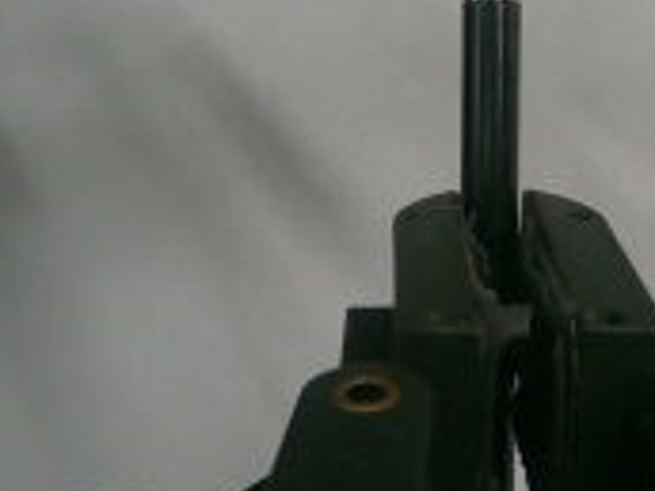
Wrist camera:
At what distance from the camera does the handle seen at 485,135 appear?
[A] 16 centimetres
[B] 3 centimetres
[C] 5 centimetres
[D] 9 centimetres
[D]

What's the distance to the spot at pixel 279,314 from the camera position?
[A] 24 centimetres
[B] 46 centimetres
[A]

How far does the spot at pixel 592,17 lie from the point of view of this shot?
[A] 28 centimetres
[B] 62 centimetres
[A]

